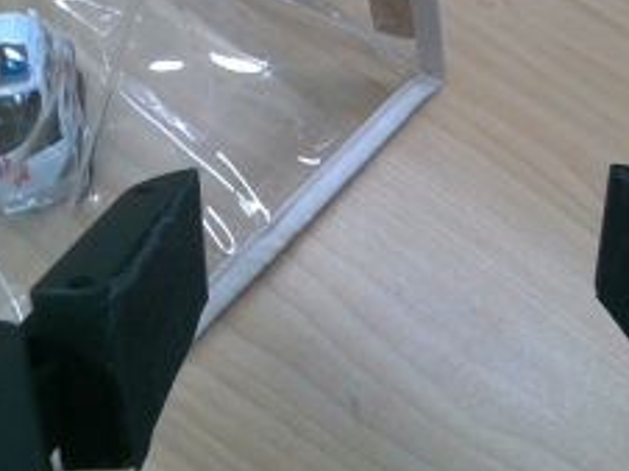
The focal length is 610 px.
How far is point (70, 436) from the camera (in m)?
0.068
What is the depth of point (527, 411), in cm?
19.8
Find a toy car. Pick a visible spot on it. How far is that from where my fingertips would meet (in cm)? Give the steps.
Where the fingertips would meet: pixel (400, 196), depth ≈ 11.2 cm
Toy car: pixel (15, 118), depth ≈ 18.7 cm
Ahead = object depth − fingertip depth = 18.7 − 11.2 = 7.5 cm
Right of the fingertips ≈ -11.4 cm
Down from the fingertips ≈ -2.0 cm
Total distance = √(ahead² + right² + down²) = √(7.5² + (-11.4)² + (-2.0)²) = 13.8 cm
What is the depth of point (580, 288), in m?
0.225
